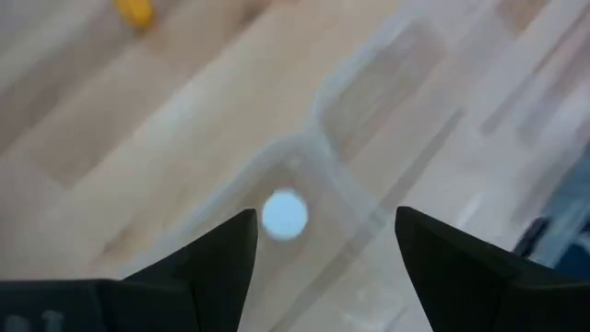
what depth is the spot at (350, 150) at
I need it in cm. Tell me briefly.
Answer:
Close to 25.4 centimetres.
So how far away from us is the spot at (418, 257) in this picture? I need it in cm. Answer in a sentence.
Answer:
Its depth is about 8.9 centimetres.
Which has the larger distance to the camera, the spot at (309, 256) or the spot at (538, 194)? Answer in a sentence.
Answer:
The spot at (538, 194) is further.
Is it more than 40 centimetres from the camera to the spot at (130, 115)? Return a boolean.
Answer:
false
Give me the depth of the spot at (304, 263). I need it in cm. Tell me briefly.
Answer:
Maybe 24.4 centimetres.
